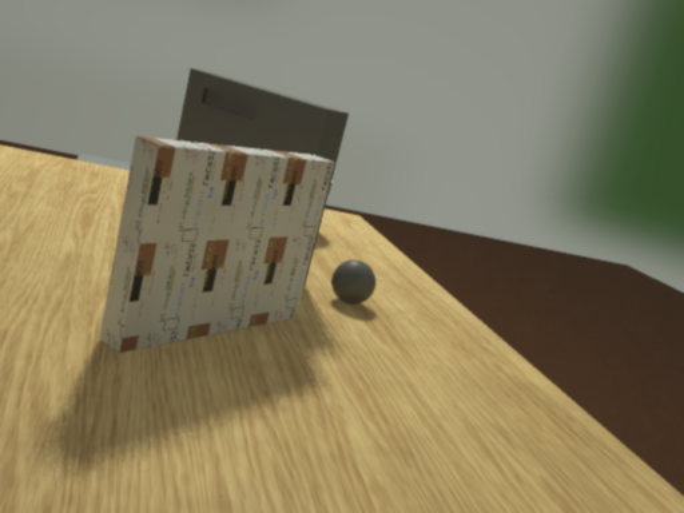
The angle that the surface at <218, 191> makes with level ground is 90°.
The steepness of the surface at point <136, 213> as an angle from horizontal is 90°.
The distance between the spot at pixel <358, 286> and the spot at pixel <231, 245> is 16.7 cm.
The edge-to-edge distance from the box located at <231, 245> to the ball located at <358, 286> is 6.6 cm.
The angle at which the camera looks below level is 14°.
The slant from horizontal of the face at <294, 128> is 90°.
